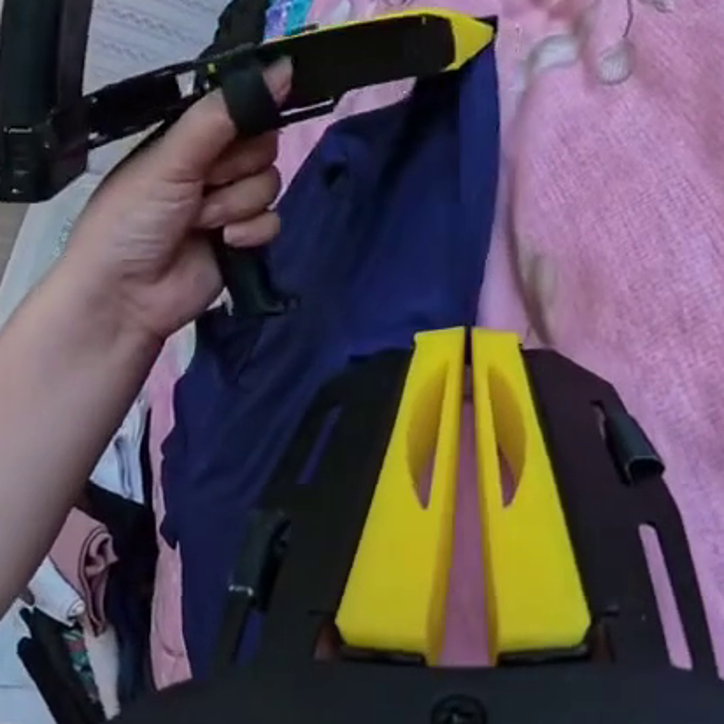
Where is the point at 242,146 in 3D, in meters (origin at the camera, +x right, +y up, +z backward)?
(-0.052, 0.087, -0.191)

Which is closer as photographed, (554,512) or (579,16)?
(554,512)

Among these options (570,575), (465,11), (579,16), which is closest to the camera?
(570,575)

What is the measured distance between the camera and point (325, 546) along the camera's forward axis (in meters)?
0.07

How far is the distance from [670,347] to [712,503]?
0.154ft

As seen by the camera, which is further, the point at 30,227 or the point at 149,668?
the point at 30,227

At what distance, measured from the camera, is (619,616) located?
2.17 inches

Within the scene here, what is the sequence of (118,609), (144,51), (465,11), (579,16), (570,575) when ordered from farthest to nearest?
(144,51)
(118,609)
(465,11)
(579,16)
(570,575)

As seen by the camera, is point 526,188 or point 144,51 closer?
point 526,188

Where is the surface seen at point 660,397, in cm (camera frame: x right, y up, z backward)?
(8.5, -1.1, -12.3)

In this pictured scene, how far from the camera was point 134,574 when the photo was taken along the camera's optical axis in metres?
0.81

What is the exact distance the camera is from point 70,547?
722 millimetres

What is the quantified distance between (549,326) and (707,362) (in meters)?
0.06

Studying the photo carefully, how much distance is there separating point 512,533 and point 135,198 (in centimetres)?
18.8

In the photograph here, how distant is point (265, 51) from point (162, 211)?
75 millimetres

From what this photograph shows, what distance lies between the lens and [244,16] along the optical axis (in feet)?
2.74

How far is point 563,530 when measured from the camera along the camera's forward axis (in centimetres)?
6.8

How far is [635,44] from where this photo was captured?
15.1 cm

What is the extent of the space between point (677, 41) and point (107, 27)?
2008mm

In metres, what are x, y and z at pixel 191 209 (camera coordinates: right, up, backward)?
(-0.072, 0.061, -0.195)

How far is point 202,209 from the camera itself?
7.90 inches

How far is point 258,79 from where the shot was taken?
166 mm

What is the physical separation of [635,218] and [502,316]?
7.0cm
